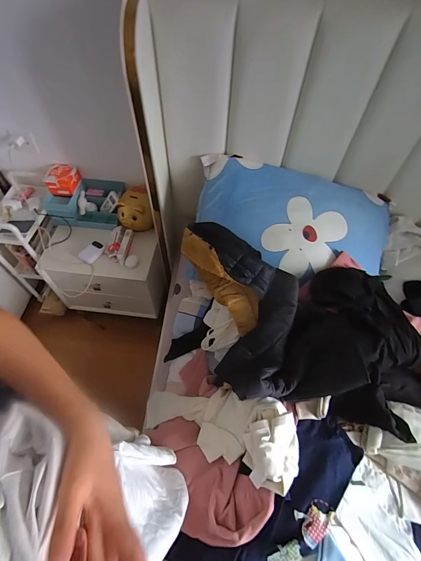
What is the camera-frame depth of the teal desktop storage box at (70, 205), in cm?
120.5
